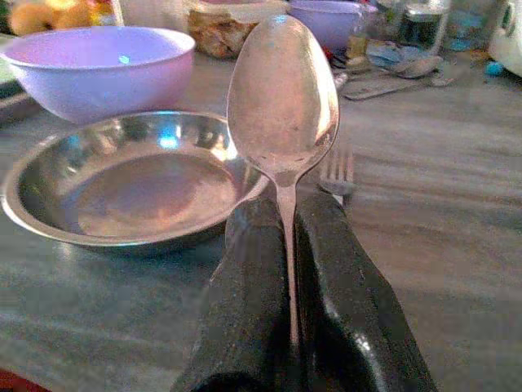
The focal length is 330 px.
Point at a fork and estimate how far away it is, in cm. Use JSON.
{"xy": [336, 171], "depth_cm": 21.8}
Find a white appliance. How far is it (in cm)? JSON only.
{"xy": [506, 40], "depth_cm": 39.9}
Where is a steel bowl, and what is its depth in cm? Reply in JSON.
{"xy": [143, 183], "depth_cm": 20.8}
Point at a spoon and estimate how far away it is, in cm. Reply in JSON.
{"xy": [283, 106], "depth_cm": 13.2}
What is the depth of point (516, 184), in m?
0.22
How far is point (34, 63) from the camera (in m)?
0.25
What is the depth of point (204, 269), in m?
0.15
